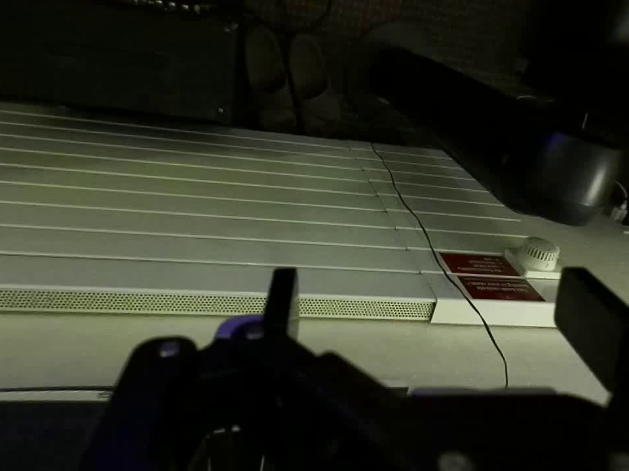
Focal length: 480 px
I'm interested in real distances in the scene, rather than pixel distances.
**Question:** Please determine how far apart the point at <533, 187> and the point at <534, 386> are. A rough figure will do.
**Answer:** 0.27 m

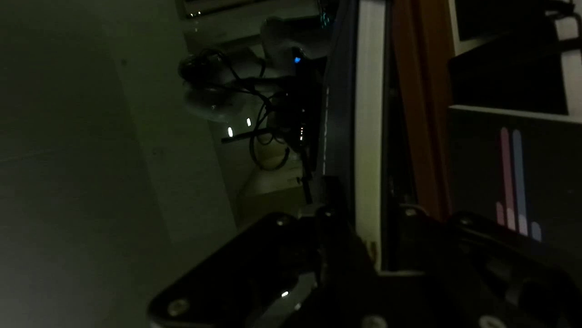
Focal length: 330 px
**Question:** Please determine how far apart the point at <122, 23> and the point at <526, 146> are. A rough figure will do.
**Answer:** 4.36 m

